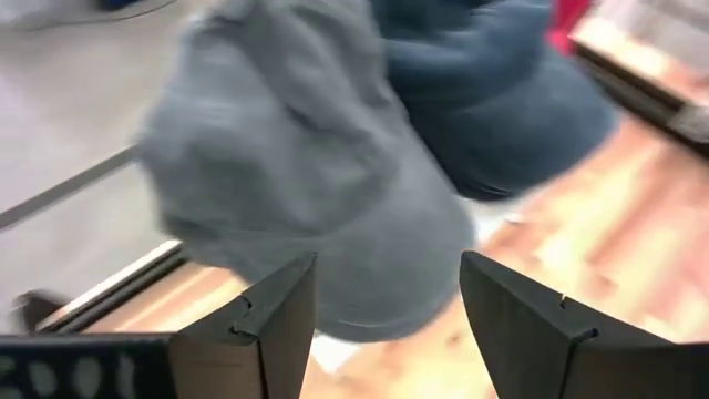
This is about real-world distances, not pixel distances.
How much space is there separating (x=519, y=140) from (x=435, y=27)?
4.42 inches

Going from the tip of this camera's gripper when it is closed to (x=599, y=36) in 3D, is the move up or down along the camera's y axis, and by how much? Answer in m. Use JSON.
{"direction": "up", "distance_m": 0.393}

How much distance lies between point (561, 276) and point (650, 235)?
0.179 metres

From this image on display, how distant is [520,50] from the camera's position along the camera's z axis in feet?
0.833

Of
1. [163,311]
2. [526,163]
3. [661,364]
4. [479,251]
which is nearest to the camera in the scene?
[661,364]

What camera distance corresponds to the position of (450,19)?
0.272m

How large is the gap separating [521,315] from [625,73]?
0.865 m

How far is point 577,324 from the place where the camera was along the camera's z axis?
0.206 feet

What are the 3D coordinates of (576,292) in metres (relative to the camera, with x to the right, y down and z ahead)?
(0.298, 0.121, 0.483)

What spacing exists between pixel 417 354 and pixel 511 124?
28.7 centimetres

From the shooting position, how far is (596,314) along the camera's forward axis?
0.220 ft

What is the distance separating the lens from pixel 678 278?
50.3 centimetres

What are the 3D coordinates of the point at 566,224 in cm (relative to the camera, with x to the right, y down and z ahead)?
(31.8, 3.3, 54.2)

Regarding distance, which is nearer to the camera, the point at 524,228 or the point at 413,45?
the point at 413,45

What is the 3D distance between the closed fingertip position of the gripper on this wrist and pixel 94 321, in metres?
0.470

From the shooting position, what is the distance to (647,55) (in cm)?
76.3

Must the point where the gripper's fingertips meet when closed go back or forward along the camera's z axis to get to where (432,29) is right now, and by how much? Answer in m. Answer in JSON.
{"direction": "forward", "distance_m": 0.166}

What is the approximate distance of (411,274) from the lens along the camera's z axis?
244mm

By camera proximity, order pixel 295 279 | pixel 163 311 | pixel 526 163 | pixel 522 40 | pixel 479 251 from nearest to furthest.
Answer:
pixel 295 279 < pixel 522 40 < pixel 526 163 < pixel 163 311 < pixel 479 251

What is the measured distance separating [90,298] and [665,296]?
75.0 centimetres

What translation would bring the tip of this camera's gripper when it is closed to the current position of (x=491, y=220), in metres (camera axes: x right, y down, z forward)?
(0.190, 0.007, 0.427)

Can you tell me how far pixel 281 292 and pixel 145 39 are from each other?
2.546 metres

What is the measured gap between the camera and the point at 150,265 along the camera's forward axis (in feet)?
1.541

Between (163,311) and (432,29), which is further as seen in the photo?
(163,311)

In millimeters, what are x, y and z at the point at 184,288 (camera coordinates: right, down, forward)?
(-222, 110, 458)

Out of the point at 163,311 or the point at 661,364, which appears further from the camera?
the point at 163,311

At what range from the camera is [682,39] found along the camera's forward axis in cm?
78.8
